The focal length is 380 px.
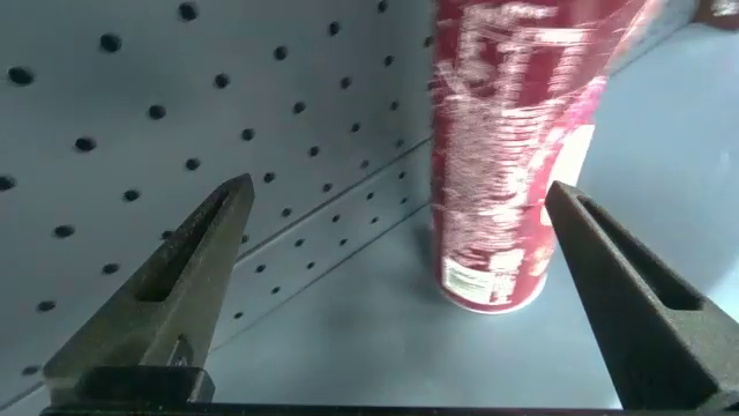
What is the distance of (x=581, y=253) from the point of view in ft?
0.343

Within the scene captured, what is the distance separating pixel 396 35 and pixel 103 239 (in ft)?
0.481

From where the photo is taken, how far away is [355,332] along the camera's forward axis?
0.219 meters

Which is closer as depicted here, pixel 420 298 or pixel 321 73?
pixel 321 73

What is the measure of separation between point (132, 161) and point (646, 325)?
157 mm

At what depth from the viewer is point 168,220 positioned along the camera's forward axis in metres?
0.153

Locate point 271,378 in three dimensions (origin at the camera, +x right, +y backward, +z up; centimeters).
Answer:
(-5.3, -20.6, -9.1)

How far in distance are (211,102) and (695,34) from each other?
20.27 inches

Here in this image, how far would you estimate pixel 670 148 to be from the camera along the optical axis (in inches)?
11.75

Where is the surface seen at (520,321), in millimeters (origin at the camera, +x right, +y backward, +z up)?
(87, -215, -62)

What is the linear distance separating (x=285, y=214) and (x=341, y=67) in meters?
0.077

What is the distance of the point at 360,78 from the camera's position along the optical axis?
0.560ft

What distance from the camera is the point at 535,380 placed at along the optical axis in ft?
0.633

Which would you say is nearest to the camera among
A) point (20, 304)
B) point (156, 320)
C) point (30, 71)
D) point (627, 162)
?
point (156, 320)

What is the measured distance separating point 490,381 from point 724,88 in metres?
0.365

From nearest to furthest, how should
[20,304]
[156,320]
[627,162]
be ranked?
[156,320] < [20,304] < [627,162]

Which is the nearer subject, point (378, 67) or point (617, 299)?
point (617, 299)

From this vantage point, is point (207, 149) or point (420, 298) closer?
point (207, 149)

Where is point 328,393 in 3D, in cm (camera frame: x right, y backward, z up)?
(-2.1, -19.9, -9.6)

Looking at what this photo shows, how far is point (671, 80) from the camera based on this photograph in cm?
35.7

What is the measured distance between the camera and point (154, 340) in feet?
0.233

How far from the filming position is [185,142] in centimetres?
13.9

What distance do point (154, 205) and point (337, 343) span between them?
0.124 metres
